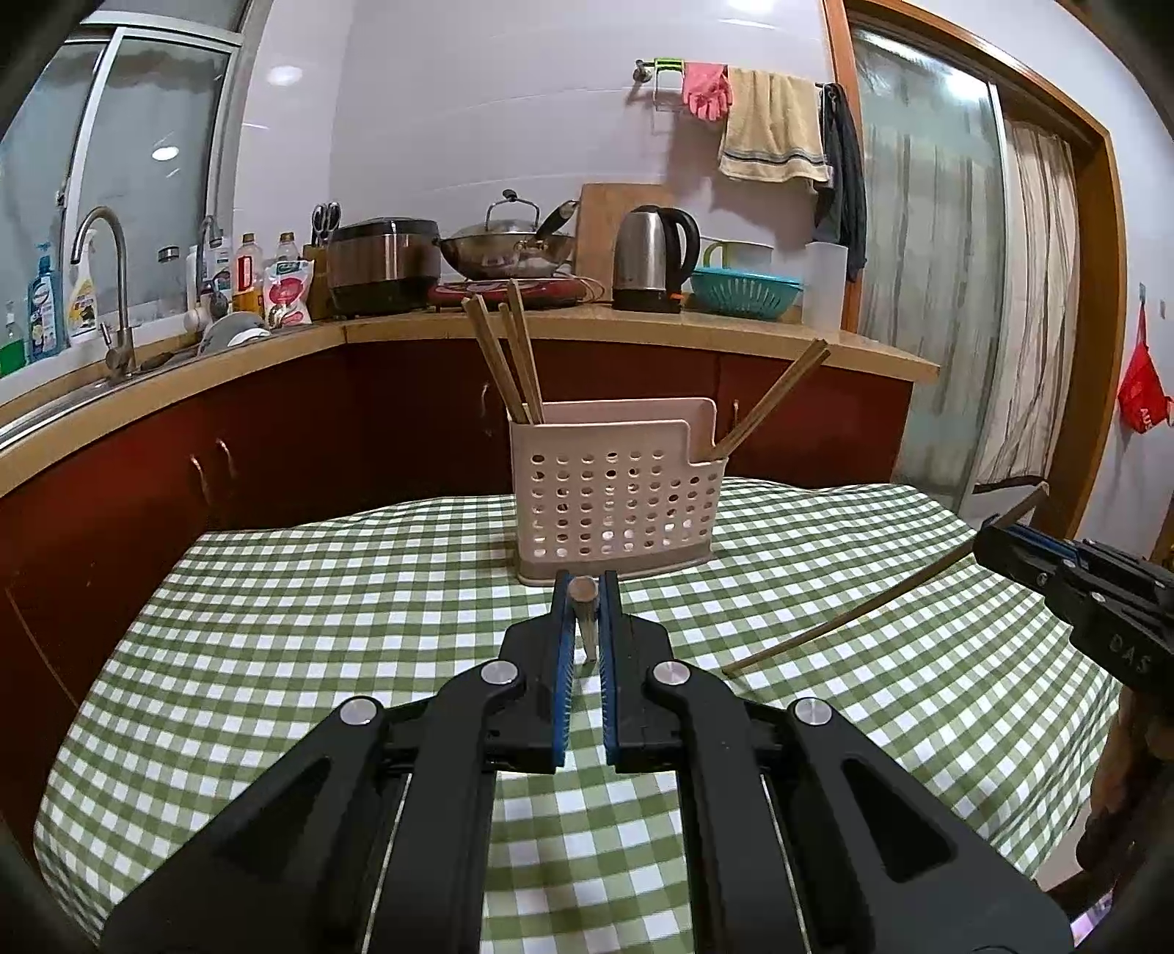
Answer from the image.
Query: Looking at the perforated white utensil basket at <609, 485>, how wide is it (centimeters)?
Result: 17.7cm
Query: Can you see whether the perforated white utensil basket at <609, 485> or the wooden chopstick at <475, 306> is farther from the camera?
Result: the perforated white utensil basket
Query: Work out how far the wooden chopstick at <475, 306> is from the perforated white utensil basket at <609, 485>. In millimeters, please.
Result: 170mm
